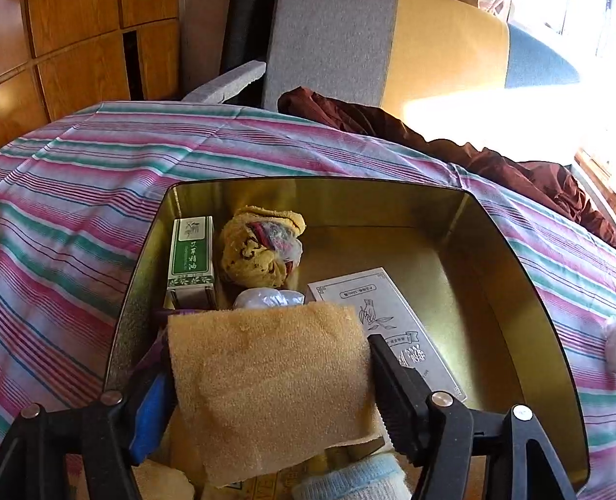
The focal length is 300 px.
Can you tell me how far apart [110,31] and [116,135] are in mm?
672

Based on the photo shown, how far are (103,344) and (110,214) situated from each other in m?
0.149

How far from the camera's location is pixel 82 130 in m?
0.411

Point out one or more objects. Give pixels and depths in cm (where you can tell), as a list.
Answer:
- tan sponge [273, 385]: 8.3 cm
- gold tin [522, 297]: 19.4 cm
- white card [390, 331]
- green box [192, 256]: 19.7 cm

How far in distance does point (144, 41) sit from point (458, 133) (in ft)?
3.723

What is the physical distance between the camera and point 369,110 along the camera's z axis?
52.7 centimetres

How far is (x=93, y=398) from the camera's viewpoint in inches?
5.59

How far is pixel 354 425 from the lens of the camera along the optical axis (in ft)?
0.283

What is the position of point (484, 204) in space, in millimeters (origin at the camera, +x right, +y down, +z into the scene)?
(245, -62, 359)

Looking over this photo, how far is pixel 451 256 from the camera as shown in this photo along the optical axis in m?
0.270

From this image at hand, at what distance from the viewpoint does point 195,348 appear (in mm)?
86

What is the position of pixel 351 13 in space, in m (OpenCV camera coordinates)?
(0.158, -0.724, 0.703)

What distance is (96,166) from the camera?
32.9cm

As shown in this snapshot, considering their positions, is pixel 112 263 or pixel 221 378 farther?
pixel 112 263

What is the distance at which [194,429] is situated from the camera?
73 millimetres

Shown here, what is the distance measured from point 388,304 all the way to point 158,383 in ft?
0.409

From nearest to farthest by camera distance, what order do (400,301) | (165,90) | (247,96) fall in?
(400,301) < (247,96) < (165,90)

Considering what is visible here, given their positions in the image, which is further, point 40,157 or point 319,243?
point 40,157
